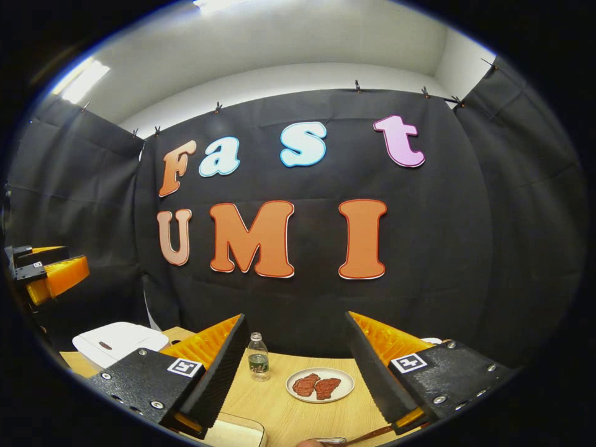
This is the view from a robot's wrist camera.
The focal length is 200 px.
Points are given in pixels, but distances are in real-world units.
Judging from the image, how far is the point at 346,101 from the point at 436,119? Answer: Approx. 17 in.
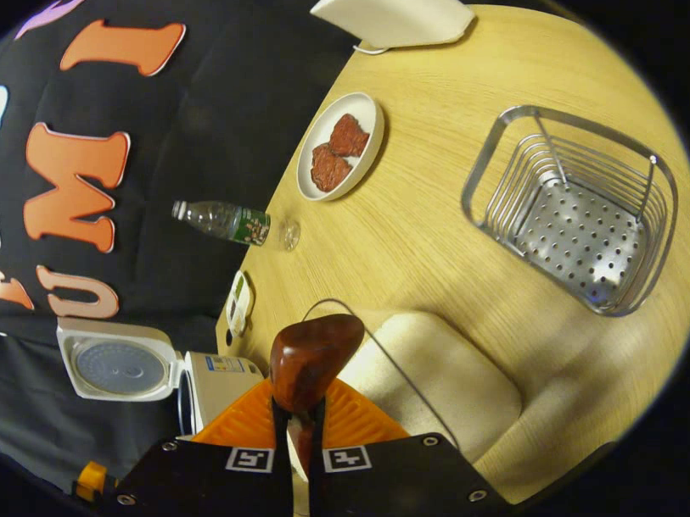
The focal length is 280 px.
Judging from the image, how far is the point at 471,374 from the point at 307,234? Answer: Approx. 15 in.
